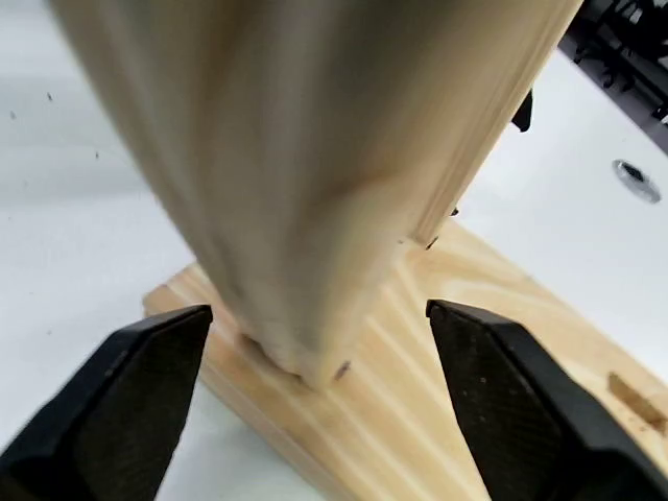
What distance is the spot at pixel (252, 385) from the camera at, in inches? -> 5.1 in
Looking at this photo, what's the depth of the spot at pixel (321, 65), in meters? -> 0.044 m
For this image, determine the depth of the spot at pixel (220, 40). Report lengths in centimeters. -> 4.4 cm
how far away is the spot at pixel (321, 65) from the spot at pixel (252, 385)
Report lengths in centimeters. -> 11.6 cm
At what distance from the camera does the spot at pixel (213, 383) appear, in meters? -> 0.133 m
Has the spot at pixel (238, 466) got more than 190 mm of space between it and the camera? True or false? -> false
